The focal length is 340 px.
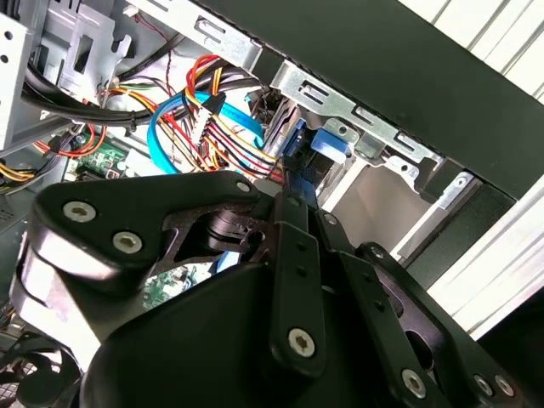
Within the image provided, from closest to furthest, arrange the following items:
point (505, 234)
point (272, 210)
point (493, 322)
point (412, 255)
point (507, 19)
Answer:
point (272, 210) → point (412, 255) → point (507, 19) → point (505, 234) → point (493, 322)

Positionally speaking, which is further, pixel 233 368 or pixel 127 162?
pixel 127 162

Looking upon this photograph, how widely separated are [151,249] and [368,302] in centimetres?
5.4

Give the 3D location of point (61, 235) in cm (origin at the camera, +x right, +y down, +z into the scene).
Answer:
(-4.0, 0.6, 6.4)

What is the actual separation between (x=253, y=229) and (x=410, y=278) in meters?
0.057

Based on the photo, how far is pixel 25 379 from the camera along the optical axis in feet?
1.040

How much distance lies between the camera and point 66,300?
0.066 metres

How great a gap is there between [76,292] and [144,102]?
199 millimetres

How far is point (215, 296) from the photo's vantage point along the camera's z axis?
0.075 meters

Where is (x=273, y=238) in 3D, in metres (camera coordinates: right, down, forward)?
(0.001, 0.010, 0.096)

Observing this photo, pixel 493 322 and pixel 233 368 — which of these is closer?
pixel 233 368

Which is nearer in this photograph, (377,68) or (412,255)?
(377,68)

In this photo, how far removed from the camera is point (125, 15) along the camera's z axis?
27.1 cm

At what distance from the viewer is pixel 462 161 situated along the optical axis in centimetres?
14.3

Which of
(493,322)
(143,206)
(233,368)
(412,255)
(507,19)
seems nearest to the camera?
(233,368)

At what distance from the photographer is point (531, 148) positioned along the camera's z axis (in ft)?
0.457

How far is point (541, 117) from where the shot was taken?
13.4 centimetres

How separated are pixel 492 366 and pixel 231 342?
2.78 inches

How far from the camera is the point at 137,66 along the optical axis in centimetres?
28.6

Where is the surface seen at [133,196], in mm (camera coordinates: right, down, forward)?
(-34, -1, 82)

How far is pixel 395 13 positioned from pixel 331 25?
0.91 inches

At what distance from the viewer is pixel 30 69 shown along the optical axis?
0.571 ft
